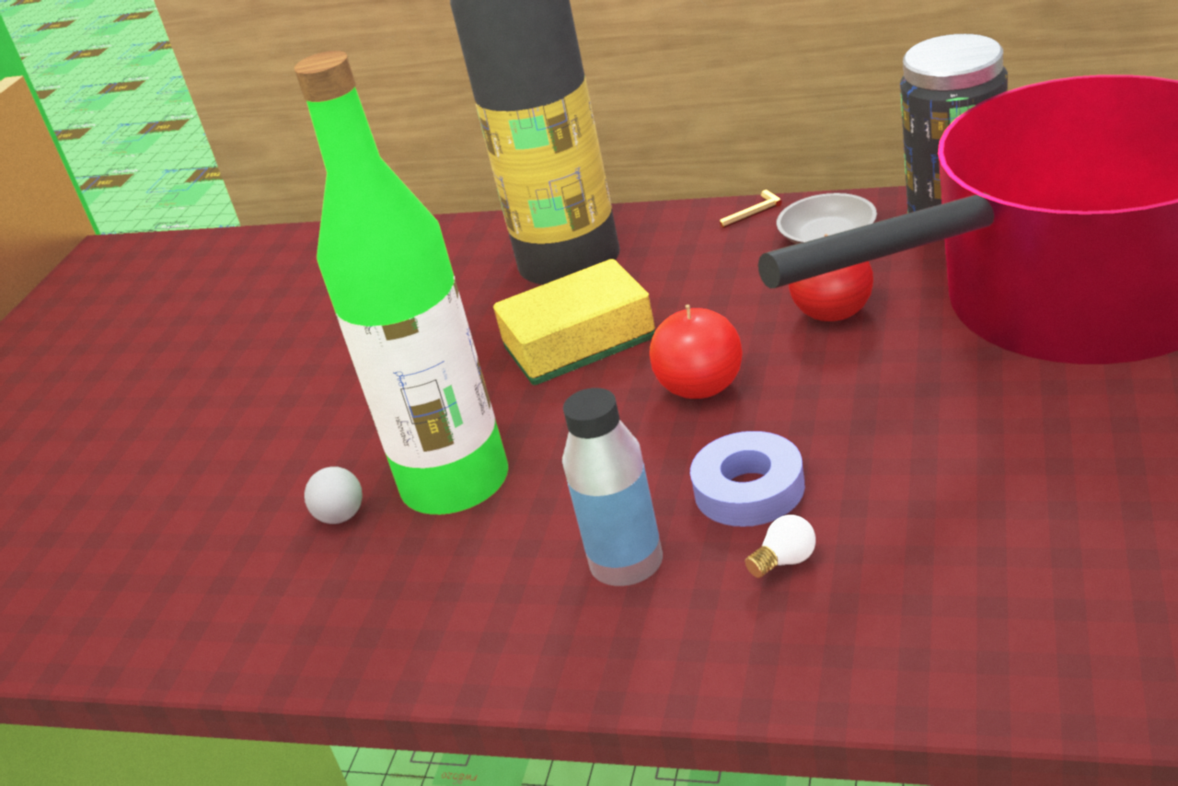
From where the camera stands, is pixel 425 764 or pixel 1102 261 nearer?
pixel 1102 261

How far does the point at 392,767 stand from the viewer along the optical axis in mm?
1902

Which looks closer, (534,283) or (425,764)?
(534,283)

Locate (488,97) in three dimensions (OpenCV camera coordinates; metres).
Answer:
(-0.076, -0.224, 1.012)

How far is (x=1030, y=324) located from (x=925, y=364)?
0.07 metres

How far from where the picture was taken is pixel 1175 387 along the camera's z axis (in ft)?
2.78

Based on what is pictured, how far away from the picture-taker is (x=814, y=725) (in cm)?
68.6

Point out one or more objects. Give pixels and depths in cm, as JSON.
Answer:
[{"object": "bottle", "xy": [609, 491], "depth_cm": 75.4}, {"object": "bowl", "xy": [825, 216], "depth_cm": 109.6}]

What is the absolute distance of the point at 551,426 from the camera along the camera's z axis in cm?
94.0

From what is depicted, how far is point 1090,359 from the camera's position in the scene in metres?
0.88

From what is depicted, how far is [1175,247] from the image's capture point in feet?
2.71

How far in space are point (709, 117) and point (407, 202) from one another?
0.72 metres

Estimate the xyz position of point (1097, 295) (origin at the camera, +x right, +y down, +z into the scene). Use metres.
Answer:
(0.322, -0.062, 0.849)

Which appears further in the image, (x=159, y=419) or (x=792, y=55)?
(x=792, y=55)

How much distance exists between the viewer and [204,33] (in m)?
1.51

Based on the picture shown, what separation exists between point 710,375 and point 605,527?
0.17m

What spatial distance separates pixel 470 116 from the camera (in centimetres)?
150.2

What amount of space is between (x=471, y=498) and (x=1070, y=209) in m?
0.51
